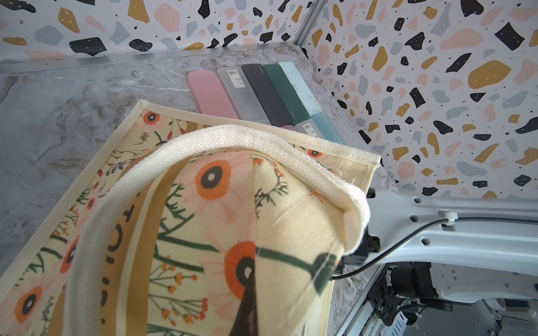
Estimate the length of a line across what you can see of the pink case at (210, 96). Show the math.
Physical size ≈ 7.7 cm
Edge pixels: (197, 103), (224, 90)
Size in the image = √((224 - 197)² + (103 - 90)²) = 30 px
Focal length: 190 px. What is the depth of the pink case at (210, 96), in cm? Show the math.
Depth = focal length · physical size / size in the image = 190 · 7.7 / 30 = 48.8 cm
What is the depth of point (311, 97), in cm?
60.6
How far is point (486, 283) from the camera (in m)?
0.258
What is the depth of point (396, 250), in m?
0.159
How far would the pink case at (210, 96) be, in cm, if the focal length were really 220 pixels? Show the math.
Depth = focal length · physical size / size in the image = 220 · 7.7 / 30 = 56.5 cm
